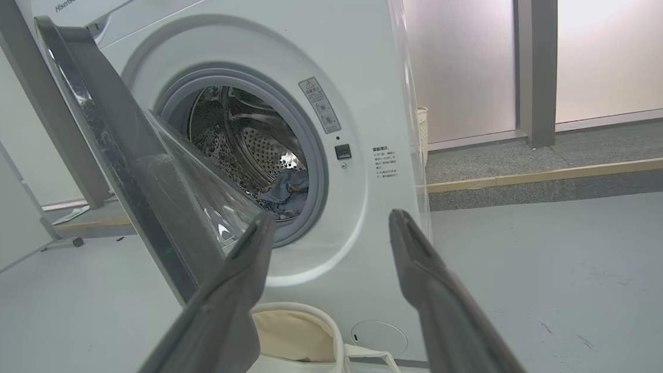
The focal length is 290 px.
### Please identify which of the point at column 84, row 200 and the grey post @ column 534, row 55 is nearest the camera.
The closer one is the grey post @ column 534, row 55.

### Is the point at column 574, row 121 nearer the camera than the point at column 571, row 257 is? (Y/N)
N.

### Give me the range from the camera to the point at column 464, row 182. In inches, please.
About 41.4 inches from the camera.

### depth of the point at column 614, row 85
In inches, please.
Somewhere near 42.0 inches.

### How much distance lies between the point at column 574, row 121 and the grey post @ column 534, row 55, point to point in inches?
Around 14.2 inches, point to point.

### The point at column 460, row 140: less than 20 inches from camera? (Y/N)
N.

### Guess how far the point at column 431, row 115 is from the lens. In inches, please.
Its depth is about 50.8 inches.

